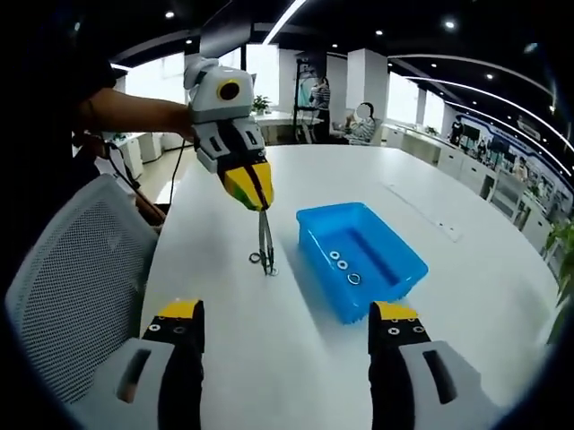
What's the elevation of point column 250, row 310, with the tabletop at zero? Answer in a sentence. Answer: It's 0.0 inches up.
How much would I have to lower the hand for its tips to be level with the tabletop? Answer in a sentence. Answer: I'd estimate 3.1 inches.
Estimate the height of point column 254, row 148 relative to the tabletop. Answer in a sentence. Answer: It's 5.9 inches up.
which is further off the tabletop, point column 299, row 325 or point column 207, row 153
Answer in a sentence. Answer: Point column 207, row 153 is higher.
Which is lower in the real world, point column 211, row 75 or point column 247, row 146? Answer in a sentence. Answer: Point column 247, row 146 is lower.
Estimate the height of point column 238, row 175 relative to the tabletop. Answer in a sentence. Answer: Its height is 5.2 inches.
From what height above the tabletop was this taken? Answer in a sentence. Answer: It's 7.9 inches up.
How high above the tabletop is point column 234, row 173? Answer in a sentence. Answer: It's 5.3 inches up.
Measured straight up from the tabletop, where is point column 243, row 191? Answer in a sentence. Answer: It's 4.8 inches up.
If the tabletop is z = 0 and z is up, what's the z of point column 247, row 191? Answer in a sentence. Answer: It's 4.8 inches up.
